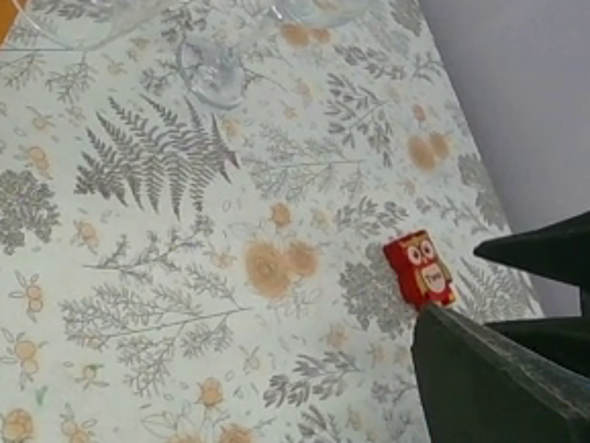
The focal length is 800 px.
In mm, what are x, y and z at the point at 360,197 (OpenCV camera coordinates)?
(56, -22, 726)

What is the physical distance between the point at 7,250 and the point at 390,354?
1.096ft

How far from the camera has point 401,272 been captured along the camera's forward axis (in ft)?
2.33

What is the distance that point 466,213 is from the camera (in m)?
0.84

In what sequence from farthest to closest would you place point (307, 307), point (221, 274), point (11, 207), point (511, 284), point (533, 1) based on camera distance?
point (533, 1)
point (511, 284)
point (307, 307)
point (221, 274)
point (11, 207)

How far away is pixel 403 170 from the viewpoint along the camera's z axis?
2.586 ft

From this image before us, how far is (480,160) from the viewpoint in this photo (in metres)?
0.91

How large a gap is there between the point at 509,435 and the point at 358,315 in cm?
55.1

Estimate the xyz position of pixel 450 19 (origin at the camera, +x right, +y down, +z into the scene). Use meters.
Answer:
(0.184, -0.243, 0.995)

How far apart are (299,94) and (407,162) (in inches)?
5.54

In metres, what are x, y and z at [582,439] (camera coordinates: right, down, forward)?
(0.031, 0.024, 0.092)

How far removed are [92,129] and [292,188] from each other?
0.19 metres

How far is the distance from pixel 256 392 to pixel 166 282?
99 millimetres

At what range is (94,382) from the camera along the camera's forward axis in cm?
46.9

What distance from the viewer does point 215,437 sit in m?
0.51

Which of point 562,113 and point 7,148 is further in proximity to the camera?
point 562,113

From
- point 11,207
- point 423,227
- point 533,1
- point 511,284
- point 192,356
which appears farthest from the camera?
point 533,1

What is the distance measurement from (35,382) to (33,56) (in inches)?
9.01

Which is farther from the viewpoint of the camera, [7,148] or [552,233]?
[552,233]

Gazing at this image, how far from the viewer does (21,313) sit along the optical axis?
45.3cm

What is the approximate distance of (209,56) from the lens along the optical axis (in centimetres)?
65.9

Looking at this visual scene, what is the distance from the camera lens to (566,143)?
2.918 ft
